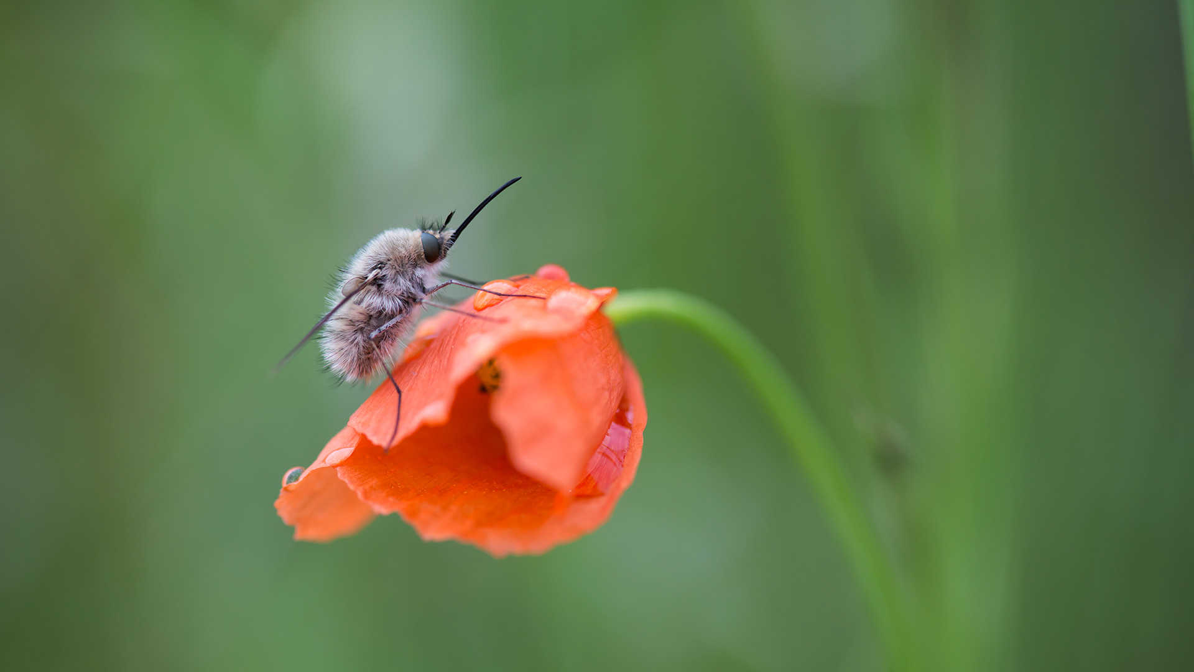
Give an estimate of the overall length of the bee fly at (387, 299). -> 0.6 in
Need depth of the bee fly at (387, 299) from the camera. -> 2.1 in
